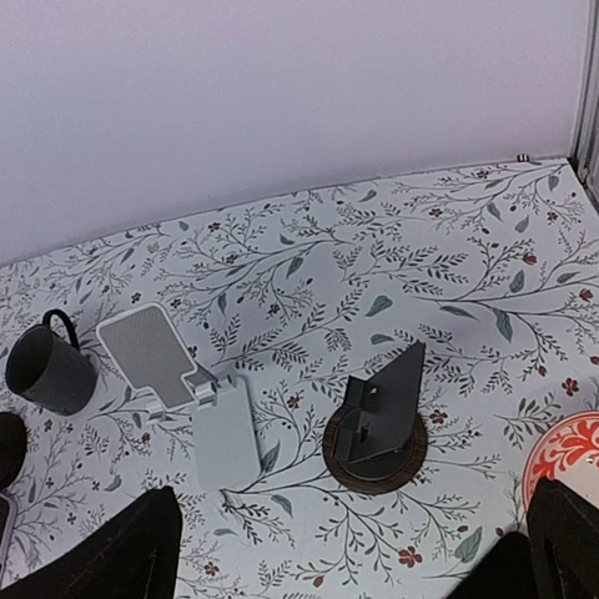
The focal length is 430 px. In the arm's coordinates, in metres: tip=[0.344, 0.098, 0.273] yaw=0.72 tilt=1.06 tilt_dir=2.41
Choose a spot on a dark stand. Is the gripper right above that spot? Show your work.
Dark stand: at (377, 424)
Spot straight below the gripper: (419, 541)
Gap right in the image ≈ -0.016 m
Gap up in the image ≈ 0.076 m
Image right, in the arm's axes = (cos(yaw), sin(yaw)) = (cos(0.72), sin(0.72)) = (0.752, 0.659)
Image up, in the arm's axes = (-sin(yaw), cos(yaw)) = (-0.659, 0.752)
Move = gap right × image right + gap up × image up = -0.016 × (0.752, 0.659) + 0.076 × (-0.659, 0.752) = (-0.062, 0.047) m
Goal = tip + move = (0.344, 0.098) + (-0.062, 0.047) = (0.282, 0.145) m
Distance to move = √((-0.062)² + 0.047²) = 0.078 m
Lined up (within 0.02 m)? 0.078 ≥ 0.02, so no
